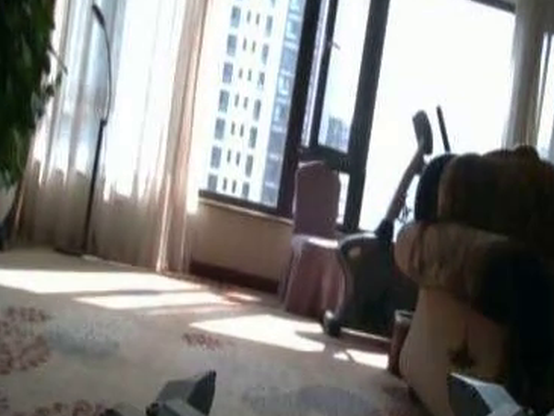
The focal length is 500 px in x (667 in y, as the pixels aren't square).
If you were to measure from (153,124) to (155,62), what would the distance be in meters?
0.37

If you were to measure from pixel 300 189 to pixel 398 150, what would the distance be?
97.6 cm

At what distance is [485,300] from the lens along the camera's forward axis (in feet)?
5.29

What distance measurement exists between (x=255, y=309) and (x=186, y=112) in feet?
4.56

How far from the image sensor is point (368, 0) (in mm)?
4309

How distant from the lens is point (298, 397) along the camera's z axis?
2081mm

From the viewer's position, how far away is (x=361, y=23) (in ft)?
14.13

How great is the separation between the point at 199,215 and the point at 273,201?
0.64 metres

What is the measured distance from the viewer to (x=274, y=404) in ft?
6.45

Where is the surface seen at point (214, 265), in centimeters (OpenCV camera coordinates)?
(-50.8, 35.7, 410.6)

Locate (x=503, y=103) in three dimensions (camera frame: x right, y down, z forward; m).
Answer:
(2.031, -0.701, 4.307)

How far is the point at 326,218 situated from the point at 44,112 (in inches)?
90.51

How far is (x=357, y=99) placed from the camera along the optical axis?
169.81 inches

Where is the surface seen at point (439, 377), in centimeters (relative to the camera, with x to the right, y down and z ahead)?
(67.7, 52.7, 199.2)

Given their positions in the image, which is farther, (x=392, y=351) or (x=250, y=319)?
(x=250, y=319)

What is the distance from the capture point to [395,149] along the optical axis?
4338 millimetres

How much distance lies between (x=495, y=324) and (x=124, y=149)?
312.4 cm

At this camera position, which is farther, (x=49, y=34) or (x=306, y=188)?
(x=306, y=188)

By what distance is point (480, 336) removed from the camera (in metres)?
1.74

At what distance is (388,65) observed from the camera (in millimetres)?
4339

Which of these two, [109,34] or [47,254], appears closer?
[47,254]

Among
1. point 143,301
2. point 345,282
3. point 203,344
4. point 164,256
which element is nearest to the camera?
point 203,344

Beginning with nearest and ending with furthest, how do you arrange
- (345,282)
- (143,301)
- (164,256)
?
(143,301), (345,282), (164,256)
